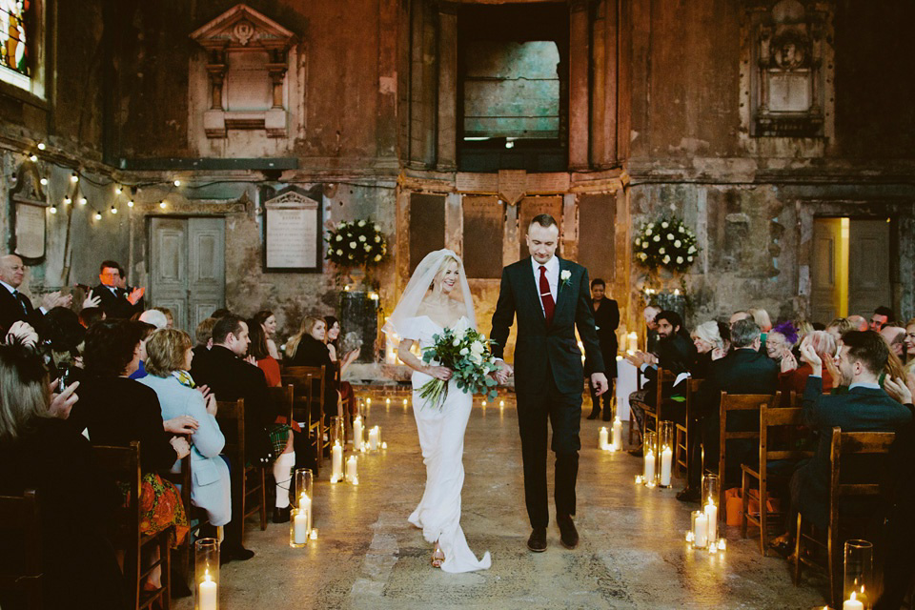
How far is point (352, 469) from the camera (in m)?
6.36
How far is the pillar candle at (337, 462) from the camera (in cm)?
639.1
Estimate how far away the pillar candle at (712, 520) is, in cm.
474.2
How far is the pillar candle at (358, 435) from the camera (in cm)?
754.3
